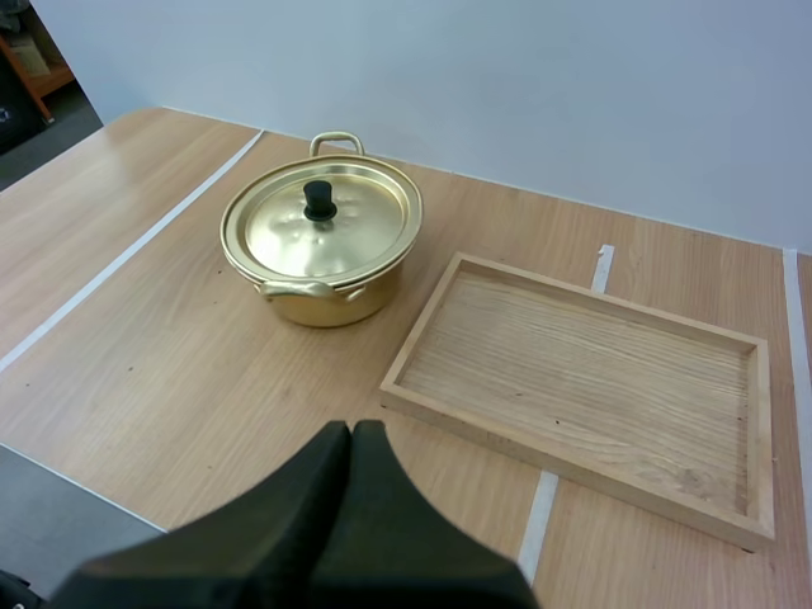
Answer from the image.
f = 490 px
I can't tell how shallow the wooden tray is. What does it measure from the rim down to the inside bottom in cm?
1.6
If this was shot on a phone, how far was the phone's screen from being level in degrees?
41
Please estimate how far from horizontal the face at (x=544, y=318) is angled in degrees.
1
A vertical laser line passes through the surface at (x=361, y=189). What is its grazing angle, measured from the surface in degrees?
82
